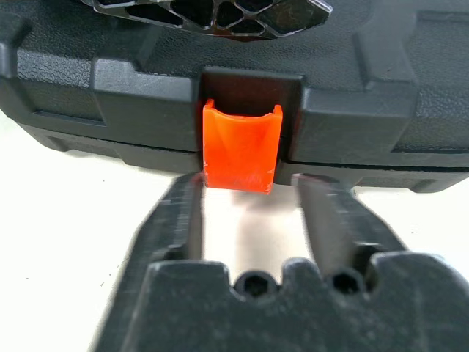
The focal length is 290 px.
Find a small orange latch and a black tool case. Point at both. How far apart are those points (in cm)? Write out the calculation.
Small orange latch: pixel (239, 143), depth ≈ 10.1 cm
Black tool case: pixel (370, 84), depth ≈ 9.3 cm
Offset across the image ≈ 4.6 cm
Depth offset = 10.1 - 9.3 = 0.8 cm
Distance = √(offset across the image² + depth offset²) = √(4.6² + 0.8²) = 4.7 cm
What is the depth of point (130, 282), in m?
0.06
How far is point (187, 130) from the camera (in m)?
0.10
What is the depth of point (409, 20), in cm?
11.4
